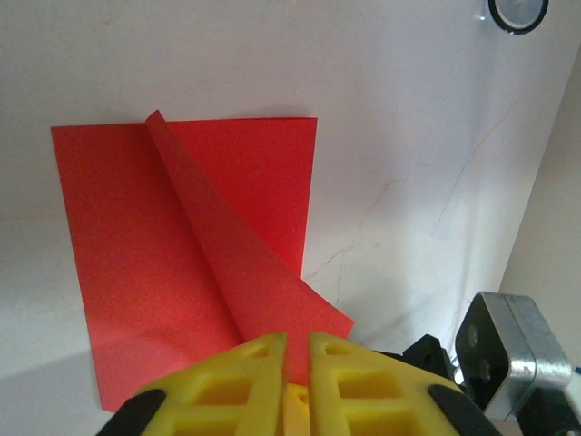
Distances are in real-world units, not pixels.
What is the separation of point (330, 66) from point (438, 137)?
0.129m

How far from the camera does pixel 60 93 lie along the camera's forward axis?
0.299 feet

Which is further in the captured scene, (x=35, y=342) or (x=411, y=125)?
(x=411, y=125)

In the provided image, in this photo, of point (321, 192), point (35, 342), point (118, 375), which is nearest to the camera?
point (35, 342)

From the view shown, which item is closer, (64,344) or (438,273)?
(64,344)

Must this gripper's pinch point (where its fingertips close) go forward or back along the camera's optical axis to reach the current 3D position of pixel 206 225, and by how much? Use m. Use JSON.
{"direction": "forward", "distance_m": 0.035}

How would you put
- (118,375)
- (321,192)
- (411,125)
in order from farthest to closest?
(411,125)
(321,192)
(118,375)

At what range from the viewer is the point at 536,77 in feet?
1.217

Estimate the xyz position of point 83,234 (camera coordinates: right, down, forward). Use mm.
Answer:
(-62, 5, 106)

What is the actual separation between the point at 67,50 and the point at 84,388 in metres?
0.107

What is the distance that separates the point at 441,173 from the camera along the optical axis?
0.274m

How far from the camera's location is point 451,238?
33.5 centimetres

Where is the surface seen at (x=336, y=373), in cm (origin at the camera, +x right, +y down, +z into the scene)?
(0.9, 3.1, 6.9)

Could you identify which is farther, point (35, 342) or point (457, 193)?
point (457, 193)

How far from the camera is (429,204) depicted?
0.276 meters

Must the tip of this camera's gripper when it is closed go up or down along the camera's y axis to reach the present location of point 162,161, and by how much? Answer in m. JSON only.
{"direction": "up", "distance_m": 0.053}

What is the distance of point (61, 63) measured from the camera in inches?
3.52

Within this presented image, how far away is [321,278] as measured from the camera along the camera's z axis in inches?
7.97

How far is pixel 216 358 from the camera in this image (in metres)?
0.077

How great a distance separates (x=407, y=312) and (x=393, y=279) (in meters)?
0.062

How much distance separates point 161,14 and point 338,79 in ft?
0.276

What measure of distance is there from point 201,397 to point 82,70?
0.282 ft

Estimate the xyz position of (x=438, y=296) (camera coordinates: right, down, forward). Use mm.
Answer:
(151, 80, 362)

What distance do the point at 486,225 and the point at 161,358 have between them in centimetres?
38.3

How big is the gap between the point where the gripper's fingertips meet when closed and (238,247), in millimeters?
53

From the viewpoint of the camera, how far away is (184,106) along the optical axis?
116 mm

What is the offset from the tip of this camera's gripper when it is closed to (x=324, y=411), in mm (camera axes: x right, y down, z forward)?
(4, -3, -36)
